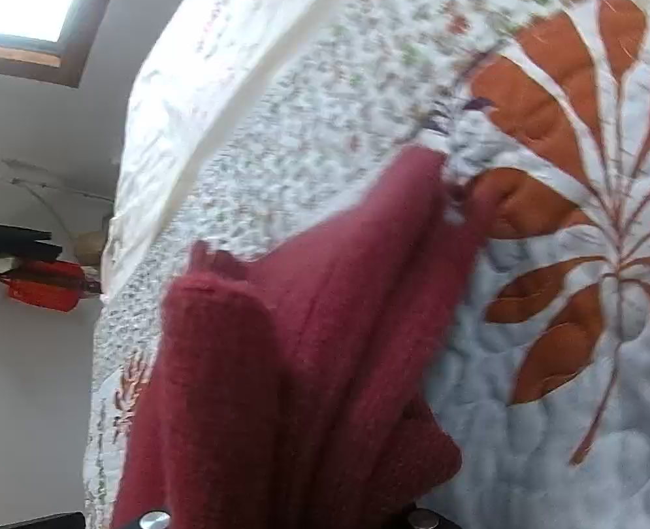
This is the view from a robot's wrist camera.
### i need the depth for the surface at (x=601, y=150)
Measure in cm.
9.0

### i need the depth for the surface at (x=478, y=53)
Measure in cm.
13.5

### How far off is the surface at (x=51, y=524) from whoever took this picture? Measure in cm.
19.7

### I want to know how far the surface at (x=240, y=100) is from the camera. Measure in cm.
39.0

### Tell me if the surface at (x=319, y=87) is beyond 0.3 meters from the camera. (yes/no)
no

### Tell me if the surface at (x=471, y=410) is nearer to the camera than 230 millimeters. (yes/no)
yes

